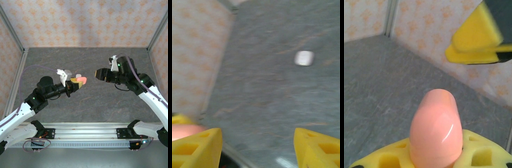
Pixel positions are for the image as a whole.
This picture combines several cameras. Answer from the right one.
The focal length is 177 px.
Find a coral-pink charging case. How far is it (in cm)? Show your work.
Location: (435, 133)
Endpoints: (410, 136), (462, 136)
Apparent size = 462 − 410 = 52 px
Physical size ≈ 2.0 cm
Distance = focal length × physical size / apparent size = 177 × 2.0 / 52 = 6.8 cm
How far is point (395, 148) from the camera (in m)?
0.074
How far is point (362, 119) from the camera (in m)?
0.452
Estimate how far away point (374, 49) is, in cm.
74.0
